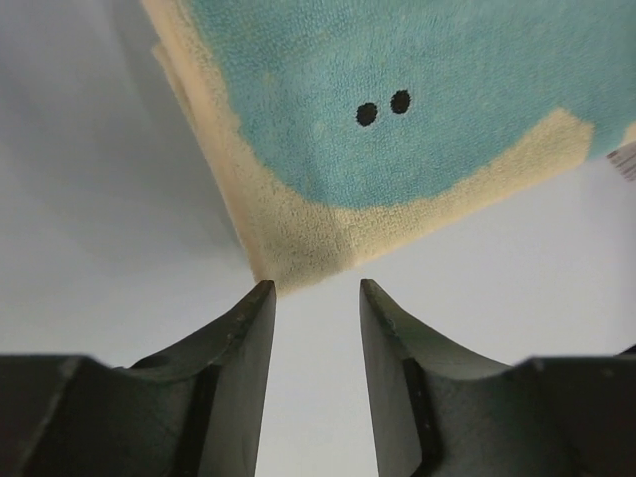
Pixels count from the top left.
Query: I need the actual distance from point column 565, row 176 to point column 563, row 281, not the on-screen one.
(A) 3.2 cm
(B) 8.0 cm
(C) 5.0 cm
(D) 12.6 cm
Result: B
Query: Judging from the image, how far is point column 374, row 156 from point column 39, row 54?
(A) 11.5 cm
(B) 5.1 cm
(C) 7.7 cm
(D) 3.4 cm
Result: A
Query: Which is nearer to us in this shot, point column 221, row 102 or point column 565, row 176?
(A) point column 565, row 176
(B) point column 221, row 102
Result: B
Query: Depth to point column 595, row 400, please.
(A) 9.2 cm
(B) 1.6 cm
(C) 2.9 cm
(D) 5.2 cm
Result: C
